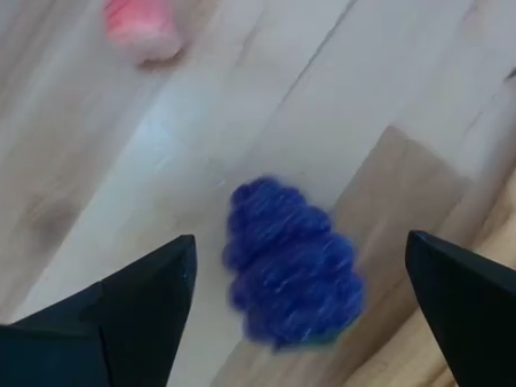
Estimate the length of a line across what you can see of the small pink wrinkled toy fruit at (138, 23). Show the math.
True size ≈ 2.4 cm
Edge pixels: (108, 34), (172, 13)
Apparent size = √((172 − 108)² + (34 − 13)²) = 67 px
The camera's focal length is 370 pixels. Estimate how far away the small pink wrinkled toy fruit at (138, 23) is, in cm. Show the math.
Depth = focal length × true size ÷ apparent size = 370 × 2.4 ÷ 67 = 13.3 cm
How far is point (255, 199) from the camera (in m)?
0.136
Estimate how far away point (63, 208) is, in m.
0.155
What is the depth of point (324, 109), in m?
0.157
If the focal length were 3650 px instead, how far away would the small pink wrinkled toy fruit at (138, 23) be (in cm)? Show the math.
Depth = focal length × true size ÷ apparent size = 3650 × 2.4 ÷ 67 = 130.7 cm
